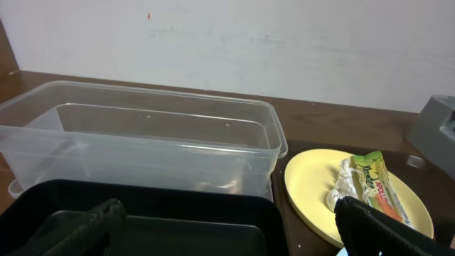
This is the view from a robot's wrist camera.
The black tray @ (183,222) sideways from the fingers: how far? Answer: 2.1in to the left
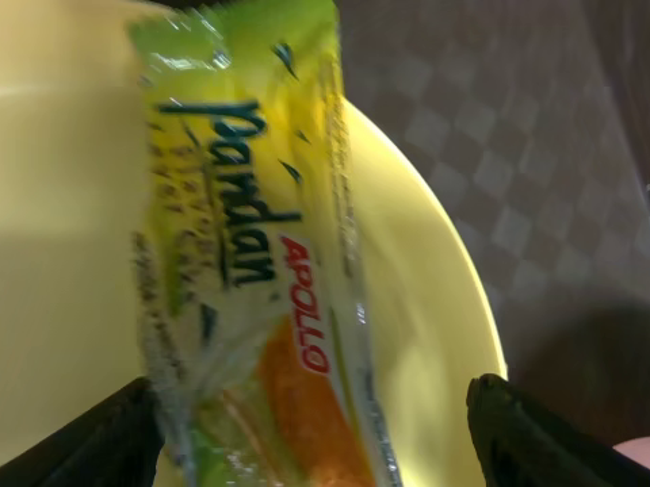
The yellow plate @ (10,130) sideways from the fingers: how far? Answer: 2.6in to the left
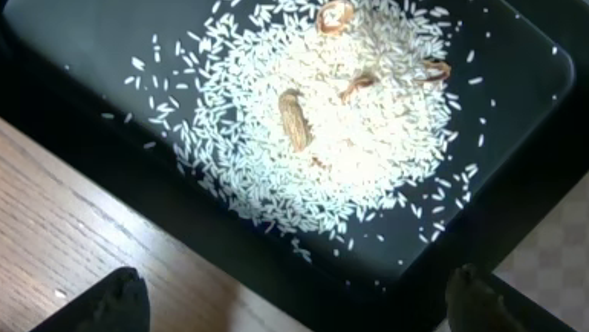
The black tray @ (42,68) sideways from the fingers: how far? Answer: 5.0in to the left
